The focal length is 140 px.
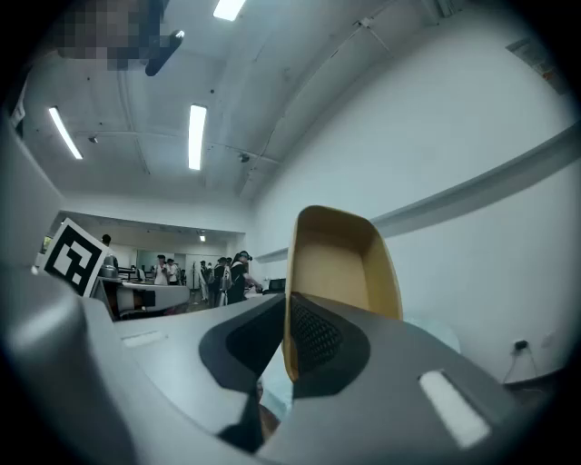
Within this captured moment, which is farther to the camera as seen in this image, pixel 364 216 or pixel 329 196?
pixel 329 196

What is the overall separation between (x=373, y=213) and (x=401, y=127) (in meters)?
0.726

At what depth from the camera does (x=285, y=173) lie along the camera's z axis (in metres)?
2.213

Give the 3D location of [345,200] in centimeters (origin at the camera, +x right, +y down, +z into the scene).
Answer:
(49.9, -27.2, 119.6)

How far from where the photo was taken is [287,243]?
78.32 inches

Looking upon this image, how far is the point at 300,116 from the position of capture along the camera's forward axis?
60.54 inches

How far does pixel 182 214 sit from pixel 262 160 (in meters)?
2.233

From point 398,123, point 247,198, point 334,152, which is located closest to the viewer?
point 398,123

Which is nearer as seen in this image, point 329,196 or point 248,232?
point 329,196

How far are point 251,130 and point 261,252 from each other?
2.251m

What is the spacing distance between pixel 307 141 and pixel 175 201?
313.3 centimetres

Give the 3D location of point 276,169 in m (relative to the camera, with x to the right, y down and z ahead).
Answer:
(-0.288, -1.191, 2.563)

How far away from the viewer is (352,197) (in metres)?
1.129

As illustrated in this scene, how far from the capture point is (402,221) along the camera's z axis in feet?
2.899

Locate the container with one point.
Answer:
[340, 259]

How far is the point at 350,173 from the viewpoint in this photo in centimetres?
115.3

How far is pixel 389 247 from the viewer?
3.144 feet

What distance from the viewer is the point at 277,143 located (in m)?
1.974
